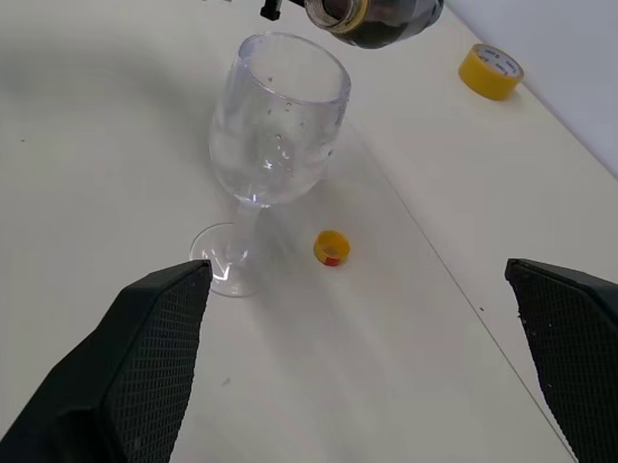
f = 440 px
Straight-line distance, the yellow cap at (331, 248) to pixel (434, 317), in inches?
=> Roughly 4.2 in in a straight line.
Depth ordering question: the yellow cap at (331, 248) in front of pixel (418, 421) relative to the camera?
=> no
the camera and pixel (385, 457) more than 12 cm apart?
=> yes
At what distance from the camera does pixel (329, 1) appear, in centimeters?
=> 24.1 cm or so.
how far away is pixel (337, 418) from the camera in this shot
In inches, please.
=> 11.7 in from the camera.
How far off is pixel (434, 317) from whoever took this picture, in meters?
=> It's roughly 0.376 m from the lens.
